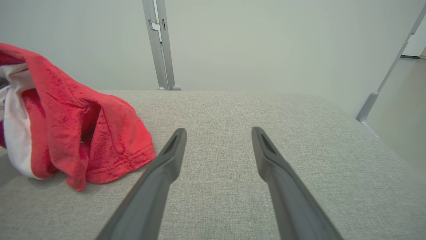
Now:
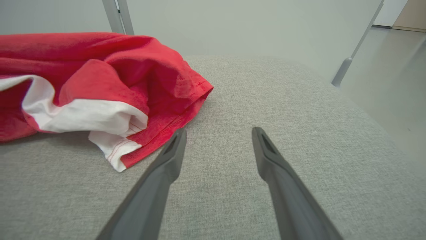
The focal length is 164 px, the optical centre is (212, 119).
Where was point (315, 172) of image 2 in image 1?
[346, 210]
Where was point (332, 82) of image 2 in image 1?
[357, 117]
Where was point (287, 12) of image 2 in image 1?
[312, 49]
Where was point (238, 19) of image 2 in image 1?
[265, 54]
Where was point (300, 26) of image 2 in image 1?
[324, 61]
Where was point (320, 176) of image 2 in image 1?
[352, 214]
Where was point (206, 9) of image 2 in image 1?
[236, 46]
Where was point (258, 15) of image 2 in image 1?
[284, 52]
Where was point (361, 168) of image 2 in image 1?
[390, 209]
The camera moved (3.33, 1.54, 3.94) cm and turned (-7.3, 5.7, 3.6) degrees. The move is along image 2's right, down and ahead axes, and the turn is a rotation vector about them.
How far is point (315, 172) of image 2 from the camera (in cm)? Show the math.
In image 1: (346, 210)
Lens distortion: too large to triangulate
Depth ≈ 16.3 cm
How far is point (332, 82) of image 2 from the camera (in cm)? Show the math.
In image 1: (357, 117)
Lens distortion: small
Corrected for the turn = (357, 117) rotated by (7.3, -5.7, -3.6) degrees = (331, 89)
Parallax in y = 89 − 82 = 7 px, too small to triangulate
Depth ≈ 84.0 cm
